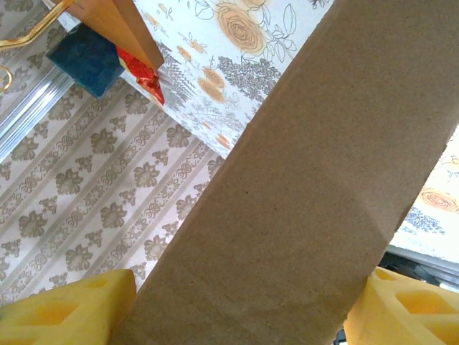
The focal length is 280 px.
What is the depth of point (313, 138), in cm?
7.5
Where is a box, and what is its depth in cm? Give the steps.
Location: (302, 201)
Endpoints: (238, 141), (390, 239)
Apparent size = √((390 - 238)² + (239 - 141)²) = 181 px
True size ≈ 5.1 cm
Distance = focal length × true size / apparent size = 280 × 5.1 / 181 = 7.9 cm
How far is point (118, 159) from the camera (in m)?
0.737
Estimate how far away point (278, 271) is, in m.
0.074
